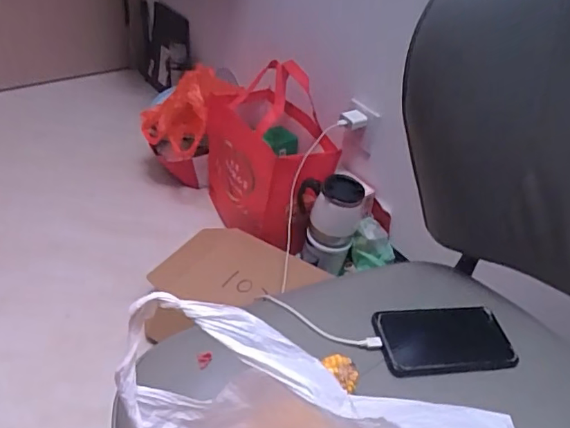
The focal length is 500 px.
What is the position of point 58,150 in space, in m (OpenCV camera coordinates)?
(-0.658, -0.184, 1.434)

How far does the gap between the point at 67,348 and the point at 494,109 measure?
2.847 feet

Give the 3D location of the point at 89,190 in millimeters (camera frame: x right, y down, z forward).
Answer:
(-532, -63, 1348)

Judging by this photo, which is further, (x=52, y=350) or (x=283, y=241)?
(x=283, y=241)

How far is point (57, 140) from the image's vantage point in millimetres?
1450

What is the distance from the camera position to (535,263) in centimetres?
55.3

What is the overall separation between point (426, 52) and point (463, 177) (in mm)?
146

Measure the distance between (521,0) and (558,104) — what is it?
0.103 meters

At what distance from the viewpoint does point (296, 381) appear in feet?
0.848

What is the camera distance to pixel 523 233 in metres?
0.550

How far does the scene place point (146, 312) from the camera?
0.282 meters

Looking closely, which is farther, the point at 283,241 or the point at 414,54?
the point at 283,241

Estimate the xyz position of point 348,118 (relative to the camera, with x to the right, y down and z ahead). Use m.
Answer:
(0.126, -0.190, 1.013)

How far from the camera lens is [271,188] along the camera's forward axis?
3.560ft

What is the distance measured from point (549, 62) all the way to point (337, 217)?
1.972 ft

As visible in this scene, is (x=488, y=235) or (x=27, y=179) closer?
(x=488, y=235)

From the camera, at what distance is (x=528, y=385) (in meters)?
0.494

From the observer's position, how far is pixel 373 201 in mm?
1092

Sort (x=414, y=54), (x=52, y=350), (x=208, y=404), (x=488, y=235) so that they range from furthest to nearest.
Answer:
1. (x=52, y=350)
2. (x=488, y=235)
3. (x=414, y=54)
4. (x=208, y=404)

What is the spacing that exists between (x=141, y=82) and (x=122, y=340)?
108.9 cm

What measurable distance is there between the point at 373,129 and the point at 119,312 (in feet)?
2.099

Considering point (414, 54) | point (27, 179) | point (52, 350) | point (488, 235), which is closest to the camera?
point (414, 54)

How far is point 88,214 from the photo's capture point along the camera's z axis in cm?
122.5
